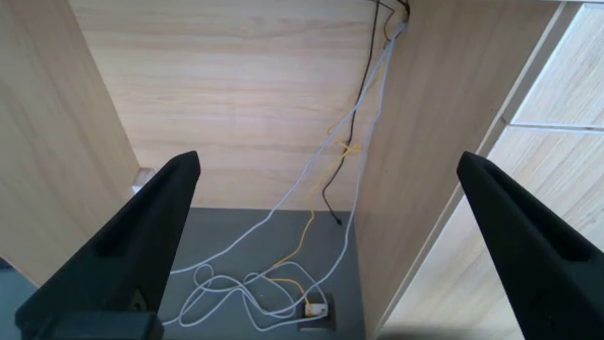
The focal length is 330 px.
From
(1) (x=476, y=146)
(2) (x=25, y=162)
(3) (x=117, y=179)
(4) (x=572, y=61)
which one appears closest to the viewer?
(4) (x=572, y=61)

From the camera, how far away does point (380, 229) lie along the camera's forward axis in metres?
0.864

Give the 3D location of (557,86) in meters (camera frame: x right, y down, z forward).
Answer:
(0.245, -0.080, 0.331)

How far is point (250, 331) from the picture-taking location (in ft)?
3.251

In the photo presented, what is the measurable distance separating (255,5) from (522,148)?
2.000 ft

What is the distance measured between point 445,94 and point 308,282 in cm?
74.1

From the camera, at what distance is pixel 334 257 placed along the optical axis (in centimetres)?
112.3

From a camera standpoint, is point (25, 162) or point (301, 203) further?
point (301, 203)

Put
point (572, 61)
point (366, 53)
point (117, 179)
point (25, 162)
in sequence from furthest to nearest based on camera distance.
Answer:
point (117, 179), point (366, 53), point (25, 162), point (572, 61)

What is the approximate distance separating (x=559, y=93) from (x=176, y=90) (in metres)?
0.830

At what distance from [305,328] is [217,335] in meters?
0.254

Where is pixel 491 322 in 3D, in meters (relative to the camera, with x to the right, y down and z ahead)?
(0.425, 0.340, 0.767)

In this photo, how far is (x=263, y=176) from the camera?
1135 mm

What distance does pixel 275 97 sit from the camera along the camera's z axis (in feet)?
3.023

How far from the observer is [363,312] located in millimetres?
1018

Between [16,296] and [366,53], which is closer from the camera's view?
[366,53]

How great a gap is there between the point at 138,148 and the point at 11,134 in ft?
1.387

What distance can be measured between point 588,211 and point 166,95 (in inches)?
35.97

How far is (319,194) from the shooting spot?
1.187m

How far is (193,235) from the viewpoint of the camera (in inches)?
45.95

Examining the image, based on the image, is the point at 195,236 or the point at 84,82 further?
the point at 195,236

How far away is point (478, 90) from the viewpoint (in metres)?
0.435

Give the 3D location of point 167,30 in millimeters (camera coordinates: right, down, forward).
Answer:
(-308, -320, 808)
